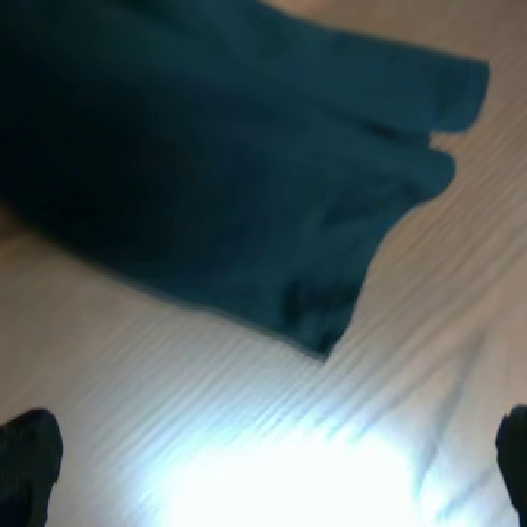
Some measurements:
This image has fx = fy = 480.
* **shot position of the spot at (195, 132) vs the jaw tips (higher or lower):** Higher.
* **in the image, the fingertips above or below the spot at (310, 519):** Above.
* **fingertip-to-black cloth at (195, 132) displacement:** Left: 0.038 m, up: 0.032 m, forward: 0.144 m.
